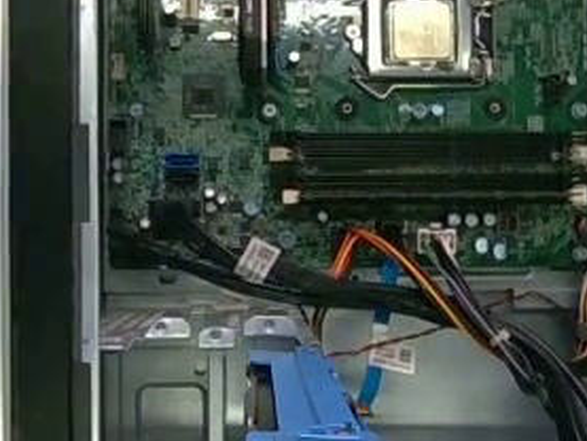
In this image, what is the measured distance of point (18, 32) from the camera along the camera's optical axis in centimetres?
26.3

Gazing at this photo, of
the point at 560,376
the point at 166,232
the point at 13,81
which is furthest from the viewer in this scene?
the point at 166,232

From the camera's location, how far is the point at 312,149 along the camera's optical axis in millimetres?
420

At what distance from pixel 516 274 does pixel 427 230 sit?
6.0 cm

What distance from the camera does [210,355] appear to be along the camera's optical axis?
0.431 m

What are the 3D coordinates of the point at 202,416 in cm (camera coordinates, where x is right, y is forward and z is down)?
(-4.8, 43.6, 10.2)

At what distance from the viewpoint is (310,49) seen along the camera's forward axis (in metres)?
0.429

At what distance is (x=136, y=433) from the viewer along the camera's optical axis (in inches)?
17.07

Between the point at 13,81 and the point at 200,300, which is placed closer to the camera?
the point at 13,81

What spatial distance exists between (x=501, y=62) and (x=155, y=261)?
20.3 centimetres

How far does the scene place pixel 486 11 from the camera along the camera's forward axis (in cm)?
43.2

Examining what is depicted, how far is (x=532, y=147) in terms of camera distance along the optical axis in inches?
16.92

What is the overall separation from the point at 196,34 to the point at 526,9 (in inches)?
6.69

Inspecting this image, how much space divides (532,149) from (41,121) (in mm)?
261

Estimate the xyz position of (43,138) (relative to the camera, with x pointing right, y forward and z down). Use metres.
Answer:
(-0.079, 0.263, -0.026)

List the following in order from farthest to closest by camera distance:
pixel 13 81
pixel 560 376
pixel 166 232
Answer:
1. pixel 166 232
2. pixel 560 376
3. pixel 13 81

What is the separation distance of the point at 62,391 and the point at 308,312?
0.484 feet

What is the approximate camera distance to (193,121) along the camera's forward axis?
42.5 cm

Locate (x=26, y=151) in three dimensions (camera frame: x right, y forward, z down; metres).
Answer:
(-0.084, 0.262, -0.022)

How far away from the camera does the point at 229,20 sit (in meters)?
0.427

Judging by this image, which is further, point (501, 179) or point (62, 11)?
point (501, 179)

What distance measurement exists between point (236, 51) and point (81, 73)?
6.54 inches

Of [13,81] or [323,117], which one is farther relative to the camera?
[323,117]
